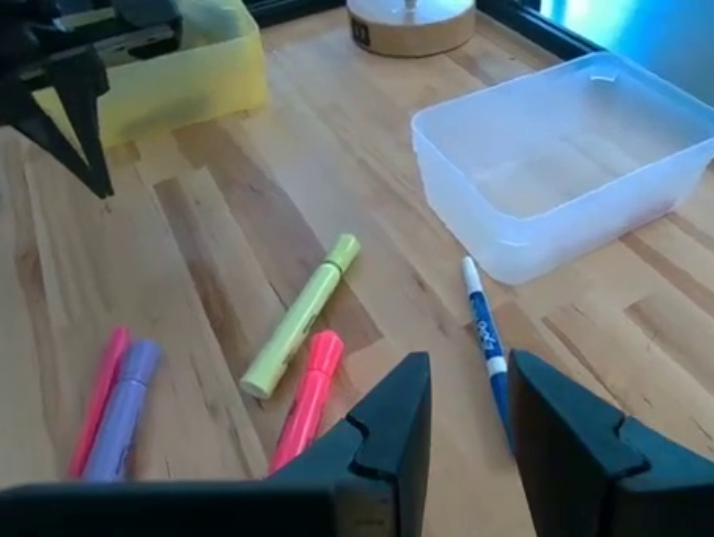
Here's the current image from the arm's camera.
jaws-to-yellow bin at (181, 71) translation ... left: 8.5 in, then up: 2.9 in, then forward: 14.2 in
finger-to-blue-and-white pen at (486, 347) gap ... 7.4 in
